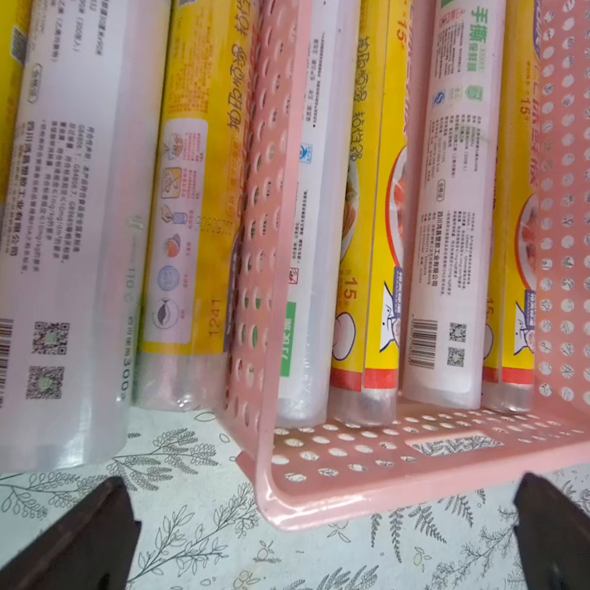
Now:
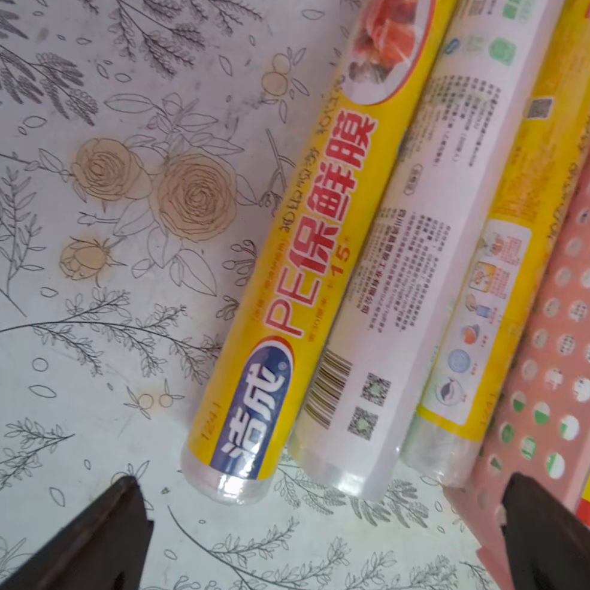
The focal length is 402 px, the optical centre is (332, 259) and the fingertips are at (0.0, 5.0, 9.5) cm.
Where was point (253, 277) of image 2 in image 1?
out of view
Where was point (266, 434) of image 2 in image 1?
out of view
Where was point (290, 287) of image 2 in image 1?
out of view
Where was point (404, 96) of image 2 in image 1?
out of view
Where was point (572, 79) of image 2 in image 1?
out of view
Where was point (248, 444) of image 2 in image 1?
out of view
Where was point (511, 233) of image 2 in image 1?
[188, 129]
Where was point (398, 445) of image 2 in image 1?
[120, 392]
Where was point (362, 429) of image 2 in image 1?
[46, 389]
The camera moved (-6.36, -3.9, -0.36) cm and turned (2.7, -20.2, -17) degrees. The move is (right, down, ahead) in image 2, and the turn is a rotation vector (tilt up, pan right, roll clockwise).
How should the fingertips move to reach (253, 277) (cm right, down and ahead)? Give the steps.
In image 1: out of view, so can't triangulate
Estimated depth: about 17.3 cm
Right of the camera = (x - centre x) * depth / focal length = (253 - 332) * 17.3 / 402 = -3.4 cm
Down from the camera = (y - centre y) * depth / focal length = (277 - 259) * 17.3 / 402 = 0.8 cm
Offset = (right, down, depth) - fingertips = (-3.4, 0.8, 17.3) - (0.0, 5.0, 9.5) = (-3.4, -4.2, 7.8) cm
Would the fingertips close on that exact spot? no
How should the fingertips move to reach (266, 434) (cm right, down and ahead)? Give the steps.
In image 1: out of view, so can't triangulate
Estimated depth: about 16.0 cm
Right of the camera: about -2.6 cm
Down from the camera: about 6.5 cm
Offset = (right, down, depth) - fingertips = (-2.6, 6.5, 16.0) - (0.0, 5.0, 9.5) = (-2.6, 1.5, 6.5) cm
Would the fingertips close on that exact spot? no
